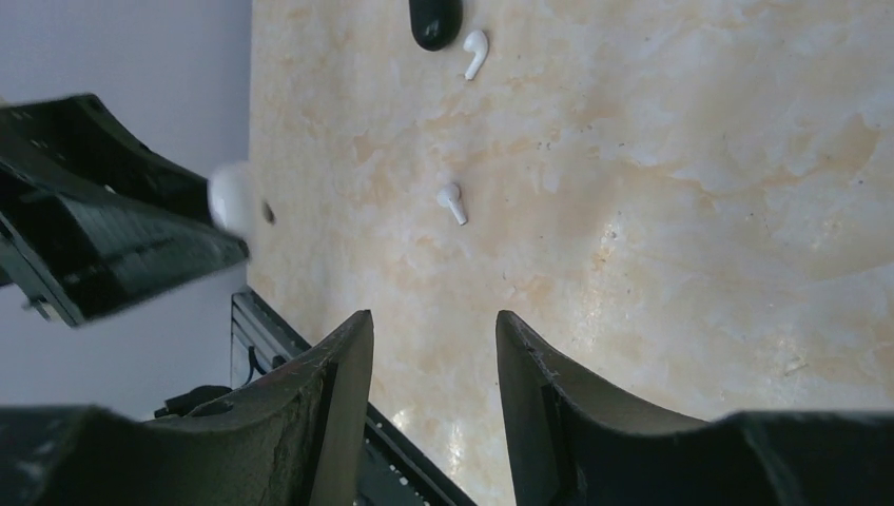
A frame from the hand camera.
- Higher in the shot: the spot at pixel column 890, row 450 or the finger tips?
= the finger tips
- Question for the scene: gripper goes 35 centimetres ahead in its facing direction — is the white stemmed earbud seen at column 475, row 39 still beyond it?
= nope
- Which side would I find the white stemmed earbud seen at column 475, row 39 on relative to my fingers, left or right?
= right
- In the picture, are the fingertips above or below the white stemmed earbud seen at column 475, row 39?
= below
